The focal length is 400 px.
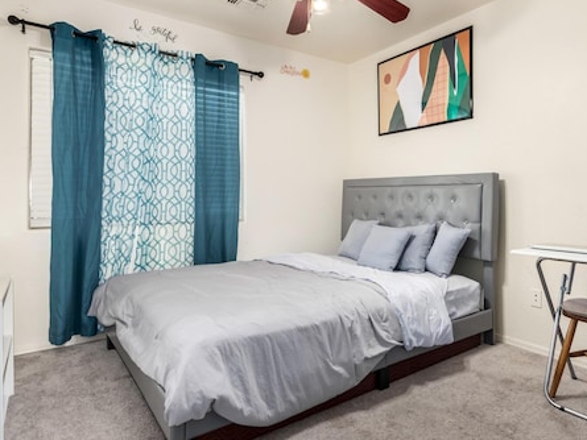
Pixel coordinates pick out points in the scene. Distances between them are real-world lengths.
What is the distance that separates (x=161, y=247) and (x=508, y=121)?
2.86m

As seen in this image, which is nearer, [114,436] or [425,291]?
[114,436]

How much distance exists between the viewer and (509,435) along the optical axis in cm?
177

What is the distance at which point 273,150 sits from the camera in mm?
3925

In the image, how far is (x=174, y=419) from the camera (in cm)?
154

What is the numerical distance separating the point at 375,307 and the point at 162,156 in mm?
2114

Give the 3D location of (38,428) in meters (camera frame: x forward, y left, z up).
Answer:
(2.04, 1.17, -0.97)

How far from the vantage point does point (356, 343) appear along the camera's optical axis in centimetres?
206

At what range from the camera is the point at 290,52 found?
3.99 meters

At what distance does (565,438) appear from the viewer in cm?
172

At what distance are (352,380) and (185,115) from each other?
8.09ft

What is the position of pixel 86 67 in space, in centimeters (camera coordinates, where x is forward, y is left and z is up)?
(299, 146, 109)

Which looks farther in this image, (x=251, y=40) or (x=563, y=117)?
(x=251, y=40)

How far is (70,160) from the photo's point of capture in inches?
115

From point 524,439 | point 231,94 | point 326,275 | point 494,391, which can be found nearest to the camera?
point 524,439

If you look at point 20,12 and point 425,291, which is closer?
point 425,291

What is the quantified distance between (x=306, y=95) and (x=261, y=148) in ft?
2.58

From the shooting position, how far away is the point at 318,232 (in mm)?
4236

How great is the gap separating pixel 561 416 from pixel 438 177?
1.85 metres

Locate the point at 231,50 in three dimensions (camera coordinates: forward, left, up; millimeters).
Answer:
(3675, 551, 1549)

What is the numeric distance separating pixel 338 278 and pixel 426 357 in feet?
2.44

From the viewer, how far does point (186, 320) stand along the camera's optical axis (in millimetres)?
1830

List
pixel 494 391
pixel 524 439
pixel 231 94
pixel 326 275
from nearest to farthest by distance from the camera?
pixel 524 439 → pixel 494 391 → pixel 326 275 → pixel 231 94
